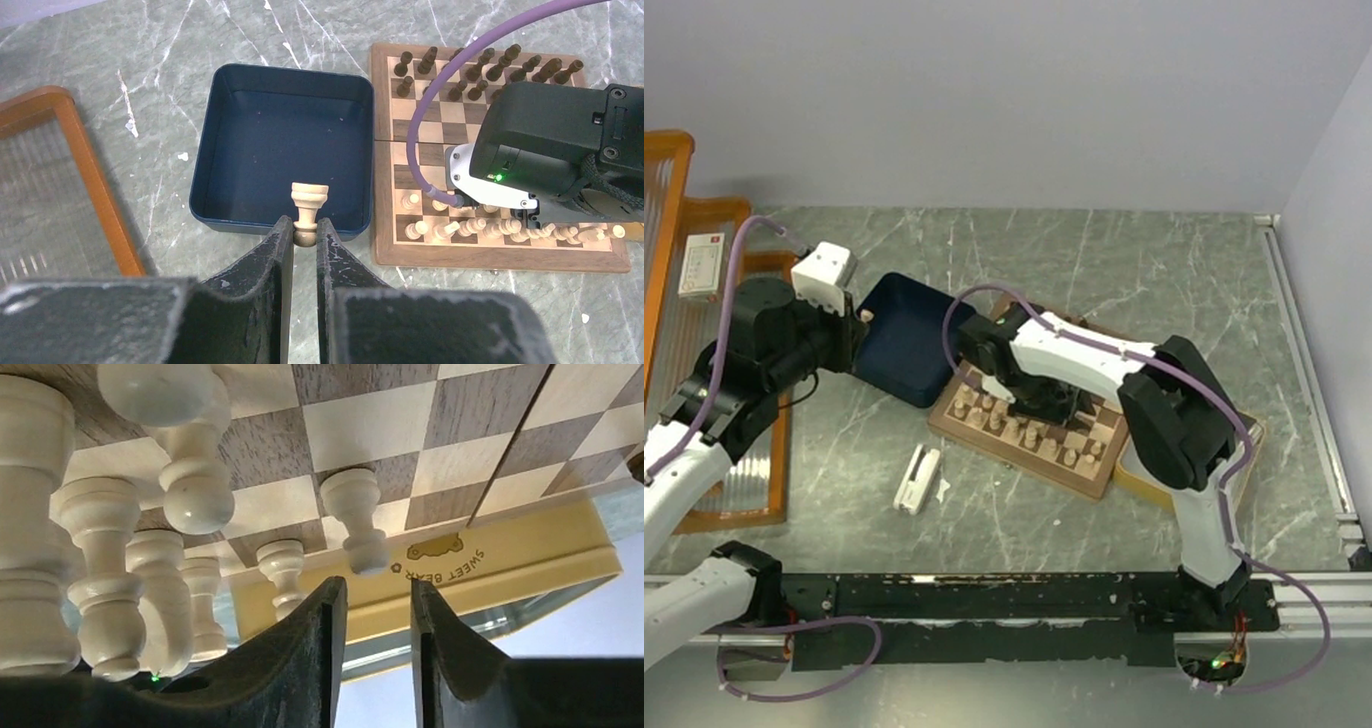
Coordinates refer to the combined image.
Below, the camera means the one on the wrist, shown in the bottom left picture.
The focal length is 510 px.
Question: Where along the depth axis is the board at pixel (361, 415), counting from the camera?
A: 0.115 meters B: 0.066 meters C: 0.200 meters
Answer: A

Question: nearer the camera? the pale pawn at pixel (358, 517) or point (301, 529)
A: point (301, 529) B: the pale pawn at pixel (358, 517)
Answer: B

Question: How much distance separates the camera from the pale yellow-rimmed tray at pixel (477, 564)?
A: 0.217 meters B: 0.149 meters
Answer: A

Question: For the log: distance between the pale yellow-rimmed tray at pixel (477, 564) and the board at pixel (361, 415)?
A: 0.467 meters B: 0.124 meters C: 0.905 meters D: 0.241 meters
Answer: B

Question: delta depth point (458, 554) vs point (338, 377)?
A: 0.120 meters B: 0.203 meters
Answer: A

